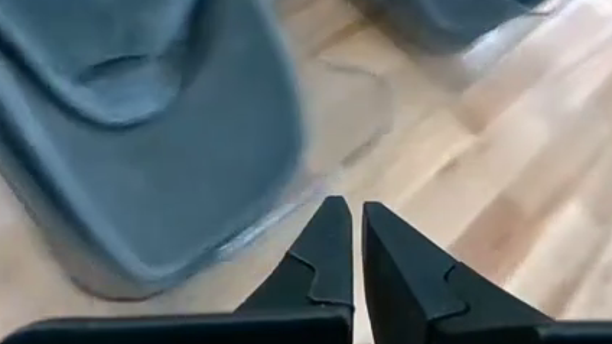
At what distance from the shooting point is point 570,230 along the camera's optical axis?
0.38 m

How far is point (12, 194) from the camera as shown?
0.29 metres

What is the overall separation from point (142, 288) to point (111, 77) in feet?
0.43

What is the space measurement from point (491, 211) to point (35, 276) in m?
0.32

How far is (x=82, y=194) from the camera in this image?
0.714ft

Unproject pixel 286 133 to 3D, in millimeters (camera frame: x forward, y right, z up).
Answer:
(293, -12, 24)

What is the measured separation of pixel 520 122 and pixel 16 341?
17.58 inches

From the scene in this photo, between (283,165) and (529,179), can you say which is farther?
(529,179)

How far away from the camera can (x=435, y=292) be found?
0.07 m

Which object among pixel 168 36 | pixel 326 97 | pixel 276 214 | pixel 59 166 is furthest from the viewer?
pixel 326 97

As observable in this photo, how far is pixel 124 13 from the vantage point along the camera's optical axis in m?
0.30

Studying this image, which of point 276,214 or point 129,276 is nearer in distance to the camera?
point 129,276

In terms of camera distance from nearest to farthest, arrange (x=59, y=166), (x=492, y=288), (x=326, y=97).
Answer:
1. (x=492, y=288)
2. (x=59, y=166)
3. (x=326, y=97)

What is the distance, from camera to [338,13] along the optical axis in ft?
1.41

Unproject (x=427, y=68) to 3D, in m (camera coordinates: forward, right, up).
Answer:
(0.423, 0.113, 0.096)

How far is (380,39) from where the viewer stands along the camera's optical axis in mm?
427

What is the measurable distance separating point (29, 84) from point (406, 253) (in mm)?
210

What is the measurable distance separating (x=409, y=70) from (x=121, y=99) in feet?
0.82

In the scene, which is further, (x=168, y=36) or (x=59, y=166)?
(x=168, y=36)

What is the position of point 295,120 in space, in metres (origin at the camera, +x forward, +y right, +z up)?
(0.292, -0.006, 0.032)

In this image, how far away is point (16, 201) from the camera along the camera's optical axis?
290 millimetres

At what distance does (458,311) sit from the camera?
0.06 metres

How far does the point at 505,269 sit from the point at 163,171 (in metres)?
0.25
